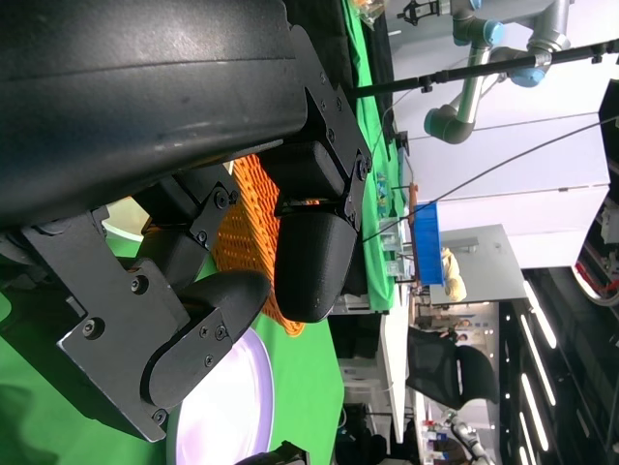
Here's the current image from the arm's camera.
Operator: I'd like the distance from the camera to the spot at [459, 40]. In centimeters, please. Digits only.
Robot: 138.3
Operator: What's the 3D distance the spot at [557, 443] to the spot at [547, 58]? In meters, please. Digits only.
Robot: 5.611
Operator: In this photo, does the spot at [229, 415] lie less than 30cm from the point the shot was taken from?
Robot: no
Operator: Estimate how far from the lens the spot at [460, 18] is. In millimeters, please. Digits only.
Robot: 1343
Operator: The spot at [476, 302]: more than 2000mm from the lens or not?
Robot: no
